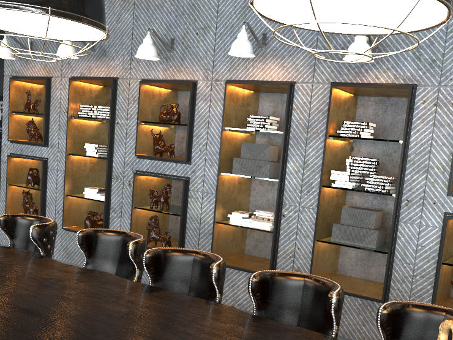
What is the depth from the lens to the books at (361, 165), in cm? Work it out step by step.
Edge pixels: (345, 164), (377, 166)
Real size across the line of sight ≈ 27.9 cm
Apparent size = √((377 − 345)² + (166 − 164)²) = 32 px
Focal length ≈ 540 px
Depth = focal length × real size / apparent size = 540 × 27.9 / 32 = 470.8 cm
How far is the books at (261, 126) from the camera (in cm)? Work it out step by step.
Edge pixels: (245, 127), (277, 126)
Real size across the line of sight ≈ 31.2 cm
Apparent size = √((277 − 245)² + (127 − 126)²) = 32 px
Depth = focal length × real size / apparent size = 540 × 31.2 / 32 = 526.5 cm
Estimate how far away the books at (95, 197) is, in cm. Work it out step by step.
Edge pixels: (84, 194), (104, 198)
Real size across the line of sight ≈ 24.5 cm
Apparent size = √((104 − 84)² + (198 − 194)²) = 20 px
Depth = focal length × real size / apparent size = 540 × 24.5 / 20 = 661.5 cm
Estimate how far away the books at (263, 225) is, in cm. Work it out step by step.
Edge pixels: (252, 224), (273, 226)
Real size across the line of sight ≈ 20.6 cm
Apparent size = √((273 − 252)² + (226 − 224)²) = 21 px
Depth = focal length × real size / apparent size = 540 × 20.6 / 21 = 529.7 cm
